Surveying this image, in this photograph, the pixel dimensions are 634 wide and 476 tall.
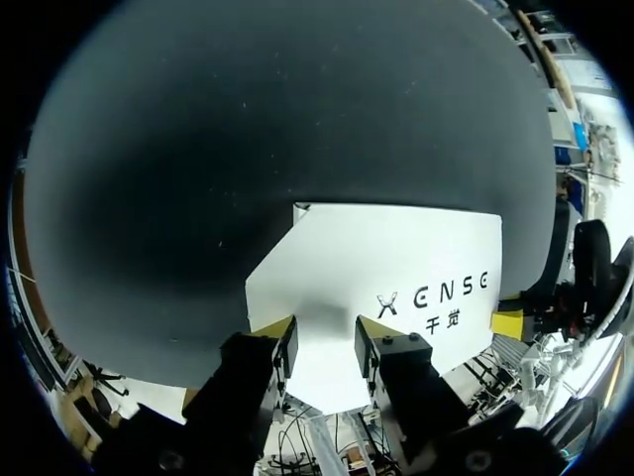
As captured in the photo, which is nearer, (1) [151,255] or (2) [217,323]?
(1) [151,255]

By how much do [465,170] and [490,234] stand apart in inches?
2.93

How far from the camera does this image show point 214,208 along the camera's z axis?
13.2 cm

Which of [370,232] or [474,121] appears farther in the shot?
[474,121]

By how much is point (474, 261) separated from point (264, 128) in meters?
0.202

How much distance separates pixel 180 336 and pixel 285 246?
145 mm

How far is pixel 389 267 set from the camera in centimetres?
13.3

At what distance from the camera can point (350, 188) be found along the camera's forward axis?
0.504 feet

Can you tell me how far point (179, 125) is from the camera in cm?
10.7

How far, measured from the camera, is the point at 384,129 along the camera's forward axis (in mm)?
147

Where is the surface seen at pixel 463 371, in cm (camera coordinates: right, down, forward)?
(176.1, 162.1, 188.7)

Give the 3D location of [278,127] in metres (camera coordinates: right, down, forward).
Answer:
(-0.034, -0.084, 0.129)

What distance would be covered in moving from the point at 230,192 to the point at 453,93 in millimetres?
246

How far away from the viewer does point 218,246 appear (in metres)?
0.140

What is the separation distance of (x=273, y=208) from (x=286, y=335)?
0.089 meters

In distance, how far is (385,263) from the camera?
132 millimetres

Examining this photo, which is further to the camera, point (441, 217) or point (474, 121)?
point (474, 121)

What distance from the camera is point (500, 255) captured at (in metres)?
0.164

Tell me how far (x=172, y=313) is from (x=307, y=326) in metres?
0.126

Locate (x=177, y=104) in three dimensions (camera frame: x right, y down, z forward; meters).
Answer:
(-0.114, -0.108, 0.101)

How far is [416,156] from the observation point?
0.160m
